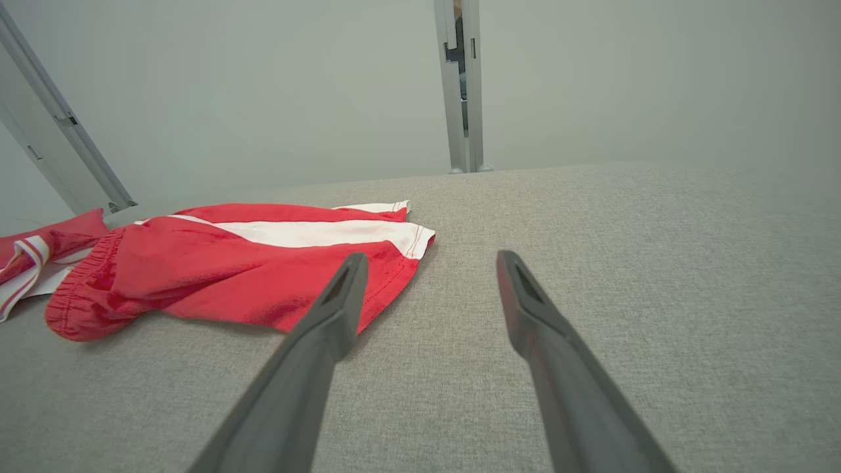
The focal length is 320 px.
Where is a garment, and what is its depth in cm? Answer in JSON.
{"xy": [232, 261], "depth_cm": 26.5}
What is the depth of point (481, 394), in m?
0.191
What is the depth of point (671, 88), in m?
0.627
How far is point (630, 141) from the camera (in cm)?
69.6
